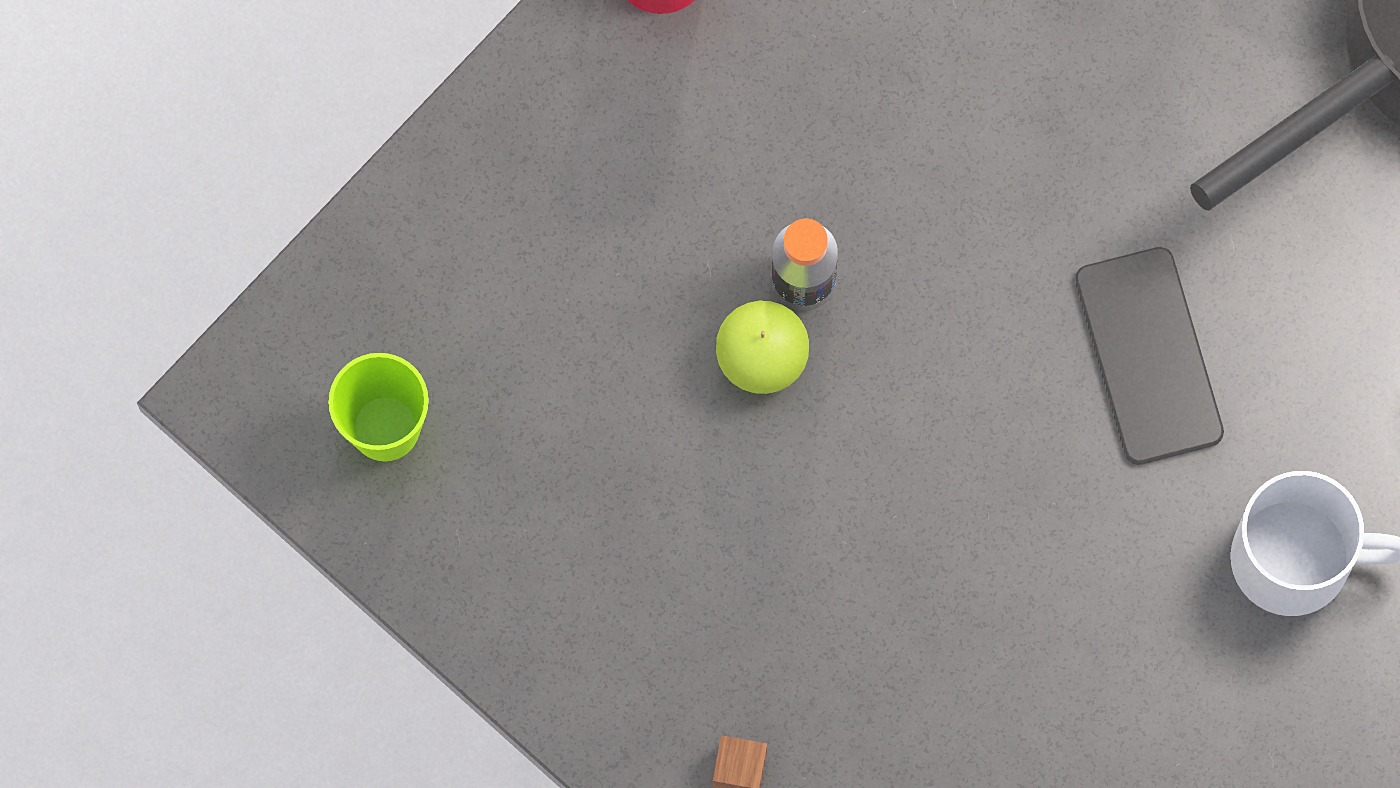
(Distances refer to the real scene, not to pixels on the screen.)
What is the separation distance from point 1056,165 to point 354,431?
0.53 metres

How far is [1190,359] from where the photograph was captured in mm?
3843

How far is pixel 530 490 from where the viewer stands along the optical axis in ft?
12.57

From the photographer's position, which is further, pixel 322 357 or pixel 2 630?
pixel 2 630

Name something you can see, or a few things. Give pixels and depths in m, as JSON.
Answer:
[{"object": "bottle", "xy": [804, 265], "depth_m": 3.771}, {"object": "phone", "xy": [1149, 355], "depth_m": 3.844}]

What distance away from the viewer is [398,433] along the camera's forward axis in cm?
383.7

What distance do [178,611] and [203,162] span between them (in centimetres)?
39.1

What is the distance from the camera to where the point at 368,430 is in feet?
12.59

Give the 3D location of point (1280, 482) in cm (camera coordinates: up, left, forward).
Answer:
(-6.0, -39.5, 375.1)

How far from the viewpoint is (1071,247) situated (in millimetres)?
3871

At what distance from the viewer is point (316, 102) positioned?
15.467 ft

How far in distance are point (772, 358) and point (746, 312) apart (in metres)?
0.04

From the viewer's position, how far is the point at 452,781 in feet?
15.00

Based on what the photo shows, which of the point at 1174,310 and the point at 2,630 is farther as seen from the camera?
the point at 2,630

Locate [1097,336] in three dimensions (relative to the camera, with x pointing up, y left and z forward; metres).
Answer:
(0.040, -0.277, 3.847)

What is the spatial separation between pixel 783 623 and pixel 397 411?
307mm

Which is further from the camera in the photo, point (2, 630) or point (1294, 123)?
point (2, 630)

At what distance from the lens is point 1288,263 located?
3.87m
